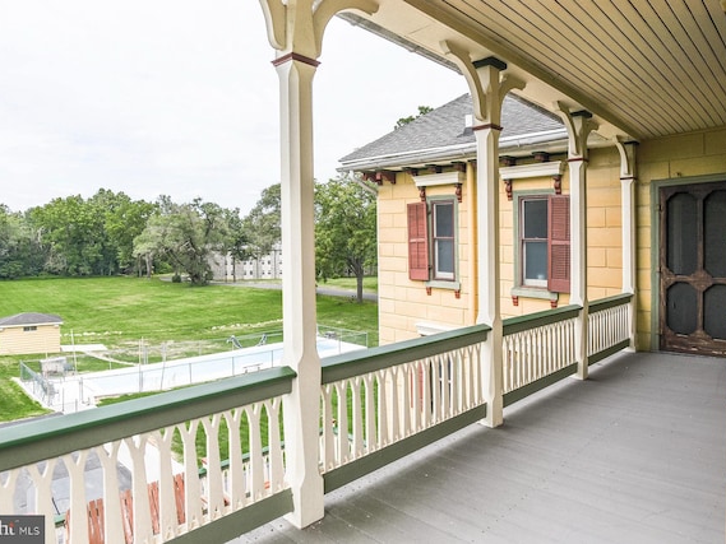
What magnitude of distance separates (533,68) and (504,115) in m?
3.86

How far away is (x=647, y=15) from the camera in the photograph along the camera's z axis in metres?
2.91

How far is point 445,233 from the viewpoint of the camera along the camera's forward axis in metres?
7.57

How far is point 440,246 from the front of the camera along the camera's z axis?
767 cm

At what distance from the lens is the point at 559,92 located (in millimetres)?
4227

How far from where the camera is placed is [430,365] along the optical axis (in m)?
3.32

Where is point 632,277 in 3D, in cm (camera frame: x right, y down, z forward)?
(347, 7, 618)

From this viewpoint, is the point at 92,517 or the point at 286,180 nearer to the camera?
the point at 286,180

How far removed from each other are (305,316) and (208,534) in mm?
1029

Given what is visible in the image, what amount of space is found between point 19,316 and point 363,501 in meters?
2.55

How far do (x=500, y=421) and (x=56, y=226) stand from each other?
349cm

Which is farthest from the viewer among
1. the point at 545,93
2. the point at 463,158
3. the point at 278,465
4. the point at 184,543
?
the point at 463,158

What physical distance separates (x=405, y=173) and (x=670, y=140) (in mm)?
3682

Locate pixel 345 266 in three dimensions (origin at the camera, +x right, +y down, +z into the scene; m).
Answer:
(-0.41, -0.12, 11.24)

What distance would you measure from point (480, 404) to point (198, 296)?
322 centimetres

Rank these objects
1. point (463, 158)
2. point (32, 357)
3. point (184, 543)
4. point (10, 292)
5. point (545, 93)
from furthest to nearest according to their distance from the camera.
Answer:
1. point (463, 158)
2. point (545, 93)
3. point (32, 357)
4. point (10, 292)
5. point (184, 543)

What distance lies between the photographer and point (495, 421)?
12.3ft

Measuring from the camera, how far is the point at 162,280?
4.60m

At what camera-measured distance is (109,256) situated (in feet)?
11.6

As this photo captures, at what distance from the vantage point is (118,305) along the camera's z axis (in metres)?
4.15

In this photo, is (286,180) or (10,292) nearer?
(286,180)

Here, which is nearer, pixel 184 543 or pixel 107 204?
pixel 184 543

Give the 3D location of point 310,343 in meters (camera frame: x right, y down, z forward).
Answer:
(-0.26, 0.36, 2.40)
